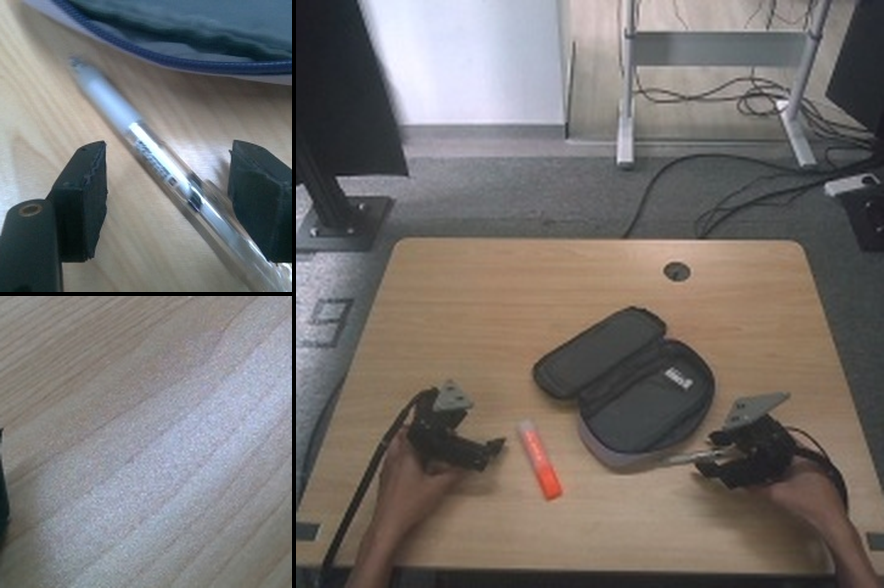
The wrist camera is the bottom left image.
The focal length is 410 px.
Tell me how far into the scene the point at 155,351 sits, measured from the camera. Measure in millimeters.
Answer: 114 mm.
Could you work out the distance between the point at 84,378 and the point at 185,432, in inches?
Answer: Just about 1.2 in.
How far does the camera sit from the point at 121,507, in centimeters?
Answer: I'd estimate 9.7 cm.
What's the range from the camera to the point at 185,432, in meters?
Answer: That's 0.103 m.
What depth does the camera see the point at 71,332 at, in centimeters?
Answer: 11.8 cm from the camera.
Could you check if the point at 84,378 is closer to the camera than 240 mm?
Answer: Yes
